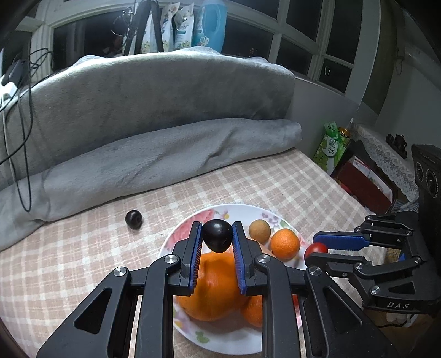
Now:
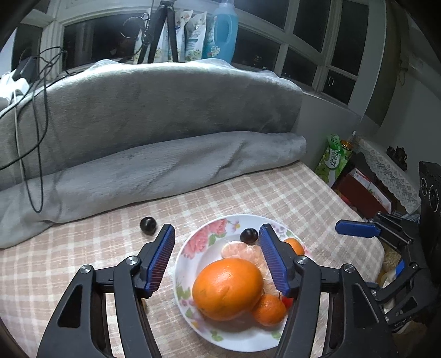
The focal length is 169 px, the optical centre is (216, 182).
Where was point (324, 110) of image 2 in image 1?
[320, 96]
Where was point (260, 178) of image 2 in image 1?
[253, 166]
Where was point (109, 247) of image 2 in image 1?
[95, 243]
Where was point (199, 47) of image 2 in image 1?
[187, 39]
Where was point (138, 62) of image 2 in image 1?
[123, 56]
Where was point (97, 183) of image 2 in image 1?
[82, 178]
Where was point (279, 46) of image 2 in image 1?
[272, 36]
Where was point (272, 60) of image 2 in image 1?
[266, 51]
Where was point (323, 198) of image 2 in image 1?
[321, 186]
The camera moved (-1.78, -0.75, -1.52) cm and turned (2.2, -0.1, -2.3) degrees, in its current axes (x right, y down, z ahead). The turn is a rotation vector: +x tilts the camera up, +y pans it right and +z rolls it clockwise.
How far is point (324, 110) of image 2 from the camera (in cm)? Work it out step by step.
In image 1: (320, 96)
Lens distortion: too large to triangulate
Depth ≈ 46.6 cm
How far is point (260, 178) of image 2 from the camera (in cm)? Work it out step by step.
In image 1: (253, 166)
Lens distortion: small
Corrected for the turn = (253, 166) rotated by (-2.2, 0.1, 2.3) degrees = (254, 174)
Parallax in x = 254 − 260 = -6 px, too small to triangulate
Depth ≈ 35.7 cm
